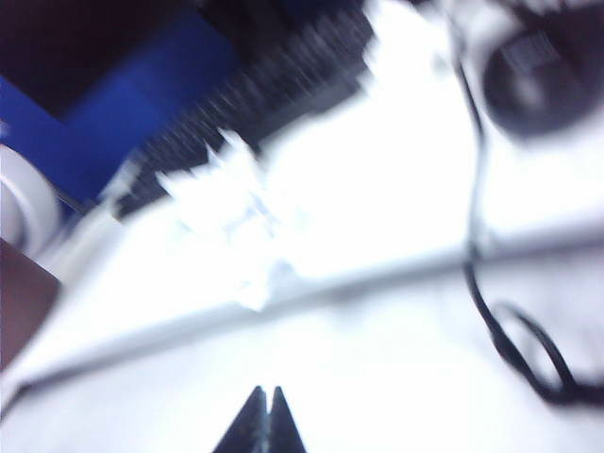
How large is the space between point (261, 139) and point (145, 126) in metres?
0.450

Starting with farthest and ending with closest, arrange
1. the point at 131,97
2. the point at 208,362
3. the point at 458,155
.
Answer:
the point at 131,97
the point at 208,362
the point at 458,155

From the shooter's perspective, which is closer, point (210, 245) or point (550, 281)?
point (550, 281)

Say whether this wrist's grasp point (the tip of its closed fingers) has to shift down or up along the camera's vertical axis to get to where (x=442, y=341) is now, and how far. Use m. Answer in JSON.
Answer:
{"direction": "down", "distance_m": 0.024}

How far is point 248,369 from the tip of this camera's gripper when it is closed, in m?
0.221

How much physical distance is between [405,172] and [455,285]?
71mm

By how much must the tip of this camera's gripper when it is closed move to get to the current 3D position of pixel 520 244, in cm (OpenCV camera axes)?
(10.1, -2.9, 9.1)

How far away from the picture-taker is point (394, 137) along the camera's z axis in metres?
0.282

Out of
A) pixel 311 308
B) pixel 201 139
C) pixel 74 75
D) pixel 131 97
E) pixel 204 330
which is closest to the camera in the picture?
pixel 311 308

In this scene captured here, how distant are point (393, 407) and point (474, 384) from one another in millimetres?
43

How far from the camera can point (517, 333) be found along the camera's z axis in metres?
0.204

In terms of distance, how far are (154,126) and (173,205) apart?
36.7 cm

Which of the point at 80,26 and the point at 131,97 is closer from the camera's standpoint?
the point at 80,26

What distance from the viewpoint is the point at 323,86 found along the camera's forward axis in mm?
378

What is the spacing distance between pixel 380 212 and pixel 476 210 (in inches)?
2.20

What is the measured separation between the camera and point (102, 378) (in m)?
0.425

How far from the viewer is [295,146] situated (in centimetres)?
37.3

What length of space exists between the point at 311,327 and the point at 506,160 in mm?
161

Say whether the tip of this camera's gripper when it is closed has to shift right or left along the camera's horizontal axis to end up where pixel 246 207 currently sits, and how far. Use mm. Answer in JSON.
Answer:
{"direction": "left", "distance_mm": 30}

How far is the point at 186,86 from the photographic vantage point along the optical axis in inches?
28.01

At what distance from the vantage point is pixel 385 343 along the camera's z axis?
248 millimetres

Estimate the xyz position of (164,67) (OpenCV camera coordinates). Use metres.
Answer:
(-0.229, -0.253, 0.692)

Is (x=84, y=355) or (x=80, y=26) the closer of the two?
(x=84, y=355)

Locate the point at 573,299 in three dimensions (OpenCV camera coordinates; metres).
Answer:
(0.121, 0.034, 0.196)

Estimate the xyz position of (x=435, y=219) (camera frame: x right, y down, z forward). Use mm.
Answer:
(63, -3, 211)

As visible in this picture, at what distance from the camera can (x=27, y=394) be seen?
1.693ft

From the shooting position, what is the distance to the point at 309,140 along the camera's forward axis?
364 millimetres
